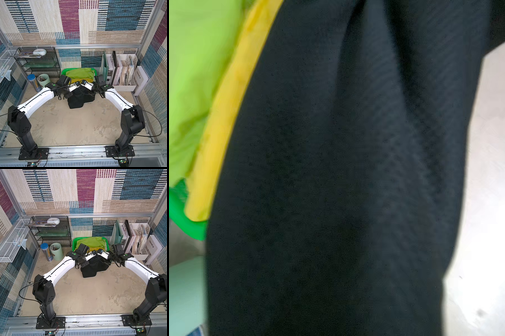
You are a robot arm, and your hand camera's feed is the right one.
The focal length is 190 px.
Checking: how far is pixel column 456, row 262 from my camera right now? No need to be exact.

23 cm.

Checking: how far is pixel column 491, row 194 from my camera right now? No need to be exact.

23 cm.

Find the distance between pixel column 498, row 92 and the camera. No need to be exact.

23 cm.

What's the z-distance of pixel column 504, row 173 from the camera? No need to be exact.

22 cm.

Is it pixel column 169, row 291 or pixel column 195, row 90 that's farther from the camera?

Pixel column 169, row 291.

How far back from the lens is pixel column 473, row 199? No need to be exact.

23 cm.

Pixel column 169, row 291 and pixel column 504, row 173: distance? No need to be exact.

46 cm.

